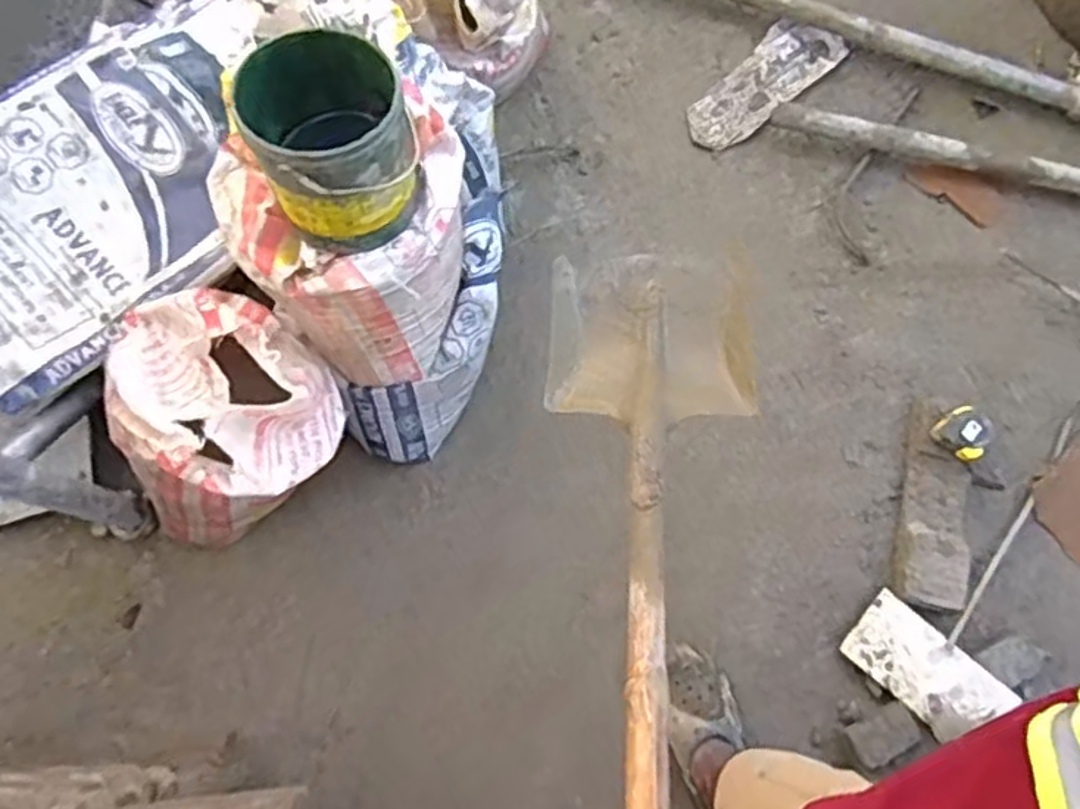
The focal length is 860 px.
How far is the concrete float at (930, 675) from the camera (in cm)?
134.2
